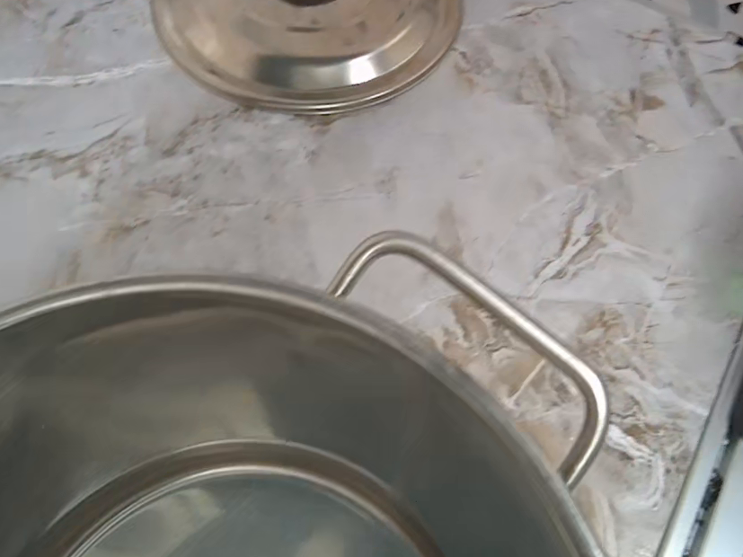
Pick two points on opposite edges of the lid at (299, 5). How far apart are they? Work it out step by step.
Actual span ≈ 25.9 cm
Edge pixels: (153, 5), (461, 5)
Span in pixels = 461 - 153 = 308 px
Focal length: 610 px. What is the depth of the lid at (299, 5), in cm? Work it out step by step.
Distance from the camera = focal length * actual span / span in pixels = 610 * 25.9 / 308 = 51.3 cm
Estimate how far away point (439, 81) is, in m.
0.486
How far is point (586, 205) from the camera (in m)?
0.442
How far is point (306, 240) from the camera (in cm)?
41.4
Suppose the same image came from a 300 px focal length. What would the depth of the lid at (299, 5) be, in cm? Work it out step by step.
Distance from the camera = focal length * actual span / span in pixels = 300 * 25.9 / 308 = 25.2 cm
